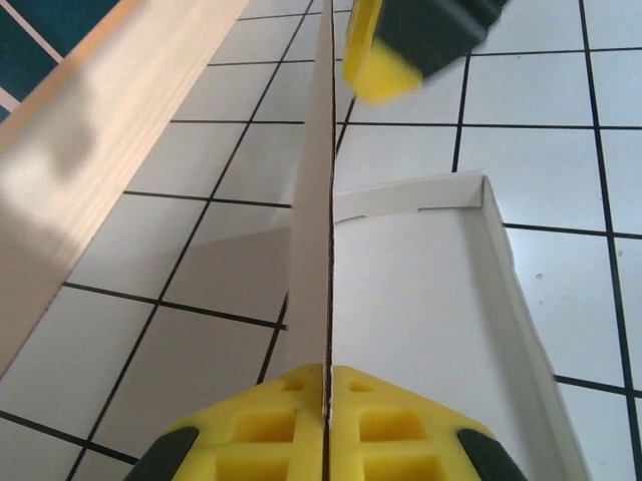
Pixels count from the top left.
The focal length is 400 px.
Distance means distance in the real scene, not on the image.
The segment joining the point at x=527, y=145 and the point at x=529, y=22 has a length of 17.3 centimeters.
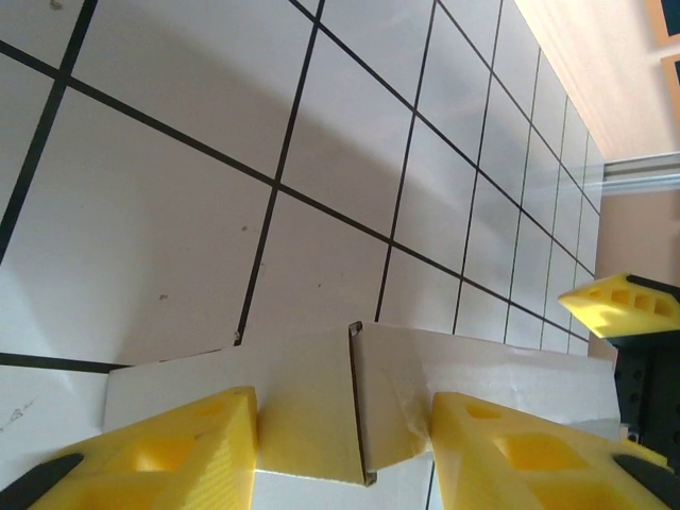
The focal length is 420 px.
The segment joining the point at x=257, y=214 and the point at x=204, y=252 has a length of 3.5 centimeters.
